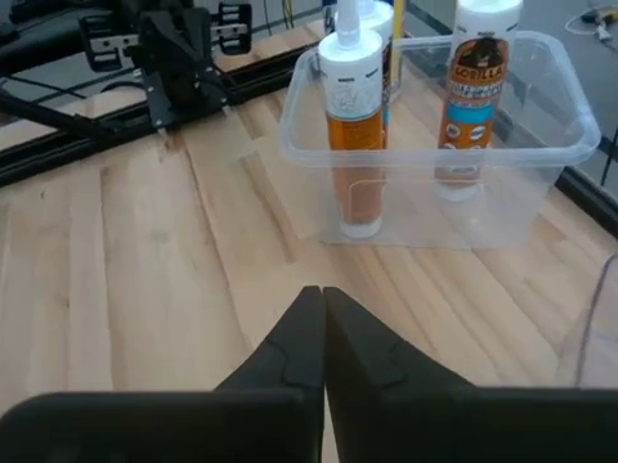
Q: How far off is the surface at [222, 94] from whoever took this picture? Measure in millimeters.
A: About 657 mm from the camera.
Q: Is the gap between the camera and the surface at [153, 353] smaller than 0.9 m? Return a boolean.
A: True
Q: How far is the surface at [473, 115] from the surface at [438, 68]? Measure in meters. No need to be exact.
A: That's roughly 0.12 m.
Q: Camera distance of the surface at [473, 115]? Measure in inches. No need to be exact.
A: Approximately 16 in.
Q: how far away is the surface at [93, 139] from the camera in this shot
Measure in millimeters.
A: Somewhere near 635 mm.
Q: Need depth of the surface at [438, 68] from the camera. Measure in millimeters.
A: It's about 495 mm away.
